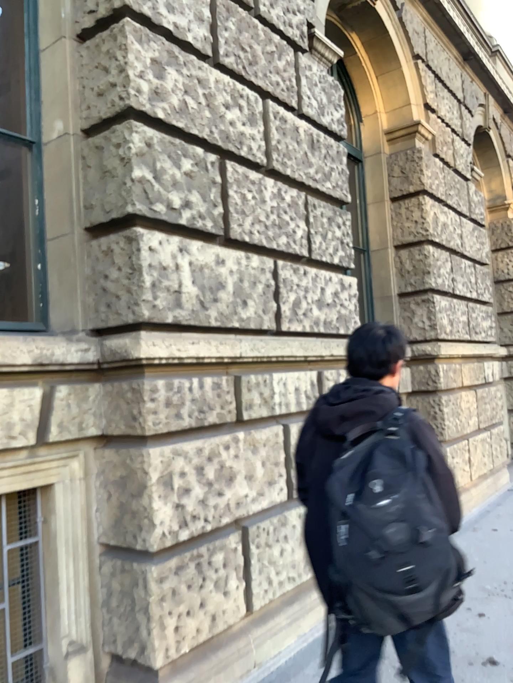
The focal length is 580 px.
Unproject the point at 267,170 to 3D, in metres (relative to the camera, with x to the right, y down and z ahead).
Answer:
(0.07, -1.02, 3.59)

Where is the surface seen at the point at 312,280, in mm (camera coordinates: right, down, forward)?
(386, -364, 3883)

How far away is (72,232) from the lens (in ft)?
9.39

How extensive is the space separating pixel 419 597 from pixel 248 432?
1641mm

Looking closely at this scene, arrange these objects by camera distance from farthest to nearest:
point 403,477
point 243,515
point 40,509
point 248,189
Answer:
1. point 248,189
2. point 243,515
3. point 40,509
4. point 403,477

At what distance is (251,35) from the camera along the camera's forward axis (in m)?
3.58

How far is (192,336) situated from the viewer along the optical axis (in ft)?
9.52

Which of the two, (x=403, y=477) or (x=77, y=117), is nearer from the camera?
(x=403, y=477)

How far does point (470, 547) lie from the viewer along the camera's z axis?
4.77 meters

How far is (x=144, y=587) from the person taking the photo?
2.58 m

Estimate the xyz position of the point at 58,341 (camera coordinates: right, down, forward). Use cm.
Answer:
(-88, 3, 257)

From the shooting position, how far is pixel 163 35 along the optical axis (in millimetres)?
2941

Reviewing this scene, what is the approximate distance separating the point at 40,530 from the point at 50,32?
2.50 metres

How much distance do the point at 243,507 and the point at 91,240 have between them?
5.23 ft

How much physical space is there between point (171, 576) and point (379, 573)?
1.33 m

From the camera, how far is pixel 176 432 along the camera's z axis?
2848 mm

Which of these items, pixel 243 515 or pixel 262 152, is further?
pixel 262 152

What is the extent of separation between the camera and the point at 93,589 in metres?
2.65

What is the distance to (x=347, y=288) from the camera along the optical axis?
4.29 metres

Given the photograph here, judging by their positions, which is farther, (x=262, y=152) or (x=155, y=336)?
(x=262, y=152)

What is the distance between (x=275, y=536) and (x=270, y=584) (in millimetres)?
254

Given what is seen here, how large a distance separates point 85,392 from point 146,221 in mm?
844

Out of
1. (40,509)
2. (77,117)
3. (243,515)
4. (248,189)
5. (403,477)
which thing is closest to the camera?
(403,477)
